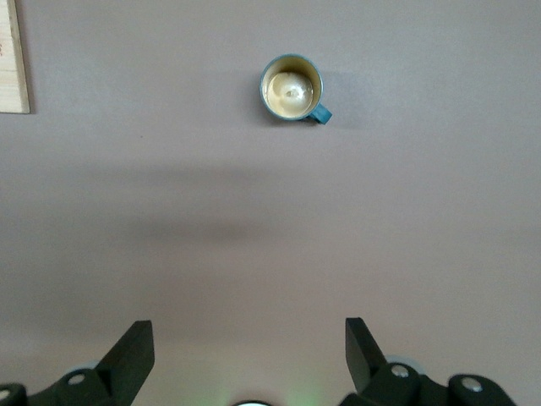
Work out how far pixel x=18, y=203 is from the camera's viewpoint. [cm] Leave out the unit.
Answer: 58
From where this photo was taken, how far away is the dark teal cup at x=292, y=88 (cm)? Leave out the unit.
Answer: 52
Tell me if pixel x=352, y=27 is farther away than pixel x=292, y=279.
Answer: No.
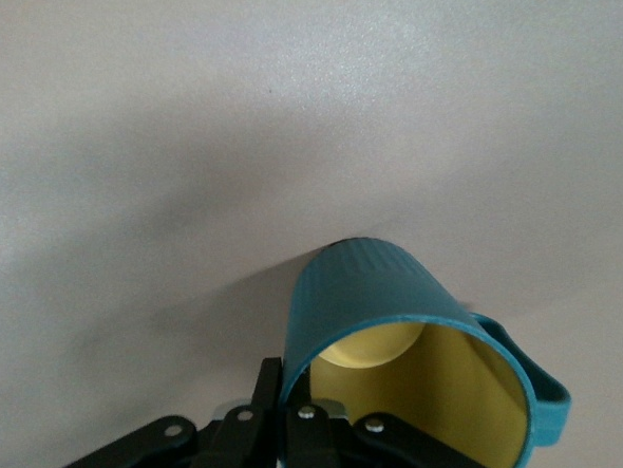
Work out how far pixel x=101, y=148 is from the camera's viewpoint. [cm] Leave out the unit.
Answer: 19
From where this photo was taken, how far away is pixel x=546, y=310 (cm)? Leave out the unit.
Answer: 23
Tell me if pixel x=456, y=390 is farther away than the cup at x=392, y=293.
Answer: Yes.
